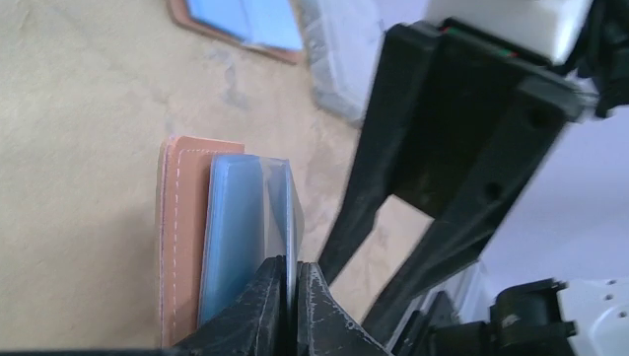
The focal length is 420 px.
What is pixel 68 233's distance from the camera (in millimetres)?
210

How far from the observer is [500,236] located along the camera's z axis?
0.678m

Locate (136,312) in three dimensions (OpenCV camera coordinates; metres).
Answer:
(-0.095, 0.072, 0.223)

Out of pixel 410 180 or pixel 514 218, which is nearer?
pixel 410 180

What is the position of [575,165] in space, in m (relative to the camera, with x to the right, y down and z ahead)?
(0.373, -0.018, 0.601)

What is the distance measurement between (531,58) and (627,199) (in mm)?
547

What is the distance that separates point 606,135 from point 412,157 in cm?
50.8

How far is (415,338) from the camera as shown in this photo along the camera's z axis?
1.478ft

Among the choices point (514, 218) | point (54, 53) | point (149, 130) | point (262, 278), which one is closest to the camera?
point (262, 278)

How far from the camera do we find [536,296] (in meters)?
0.395

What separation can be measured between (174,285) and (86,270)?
13.7 centimetres

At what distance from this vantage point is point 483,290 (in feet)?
2.216

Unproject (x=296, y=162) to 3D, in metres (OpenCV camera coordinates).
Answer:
(-0.017, -0.014, 0.394)

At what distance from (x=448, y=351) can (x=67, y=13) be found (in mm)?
428

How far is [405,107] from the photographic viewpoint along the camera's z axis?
179 millimetres

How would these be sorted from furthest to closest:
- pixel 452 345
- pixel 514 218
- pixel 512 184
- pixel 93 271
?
1. pixel 514 218
2. pixel 452 345
3. pixel 93 271
4. pixel 512 184

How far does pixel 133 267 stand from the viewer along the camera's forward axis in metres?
0.231

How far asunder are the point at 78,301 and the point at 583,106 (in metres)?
0.232

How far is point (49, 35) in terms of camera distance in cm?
24.1

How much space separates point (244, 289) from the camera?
0.110 meters

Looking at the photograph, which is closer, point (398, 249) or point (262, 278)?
point (262, 278)

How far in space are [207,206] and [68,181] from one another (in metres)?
0.151

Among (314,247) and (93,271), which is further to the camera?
(314,247)
